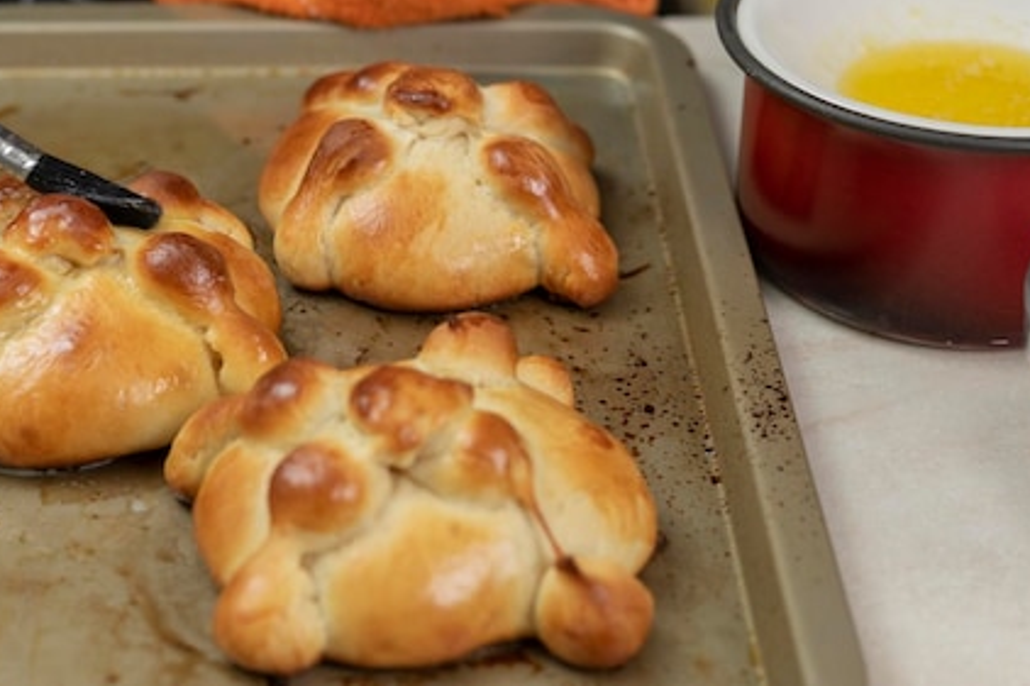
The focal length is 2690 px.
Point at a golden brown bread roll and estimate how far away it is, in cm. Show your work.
Position in the image: (416, 513)
Opposite edges: (172, 484), (655, 523)
Size in the image = sqrt((655 - 172)^2 + (523 - 484)^2) = 485 px
Real size: about 14.7 cm
Distance from the camera = focal length * real size / size in the image = 2690 * 14.7 / 485 = 81.5 cm
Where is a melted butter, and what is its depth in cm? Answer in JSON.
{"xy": [972, 84], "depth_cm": 98.6}
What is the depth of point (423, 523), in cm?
81.3
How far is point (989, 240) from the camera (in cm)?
90.6
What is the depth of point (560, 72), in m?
1.100
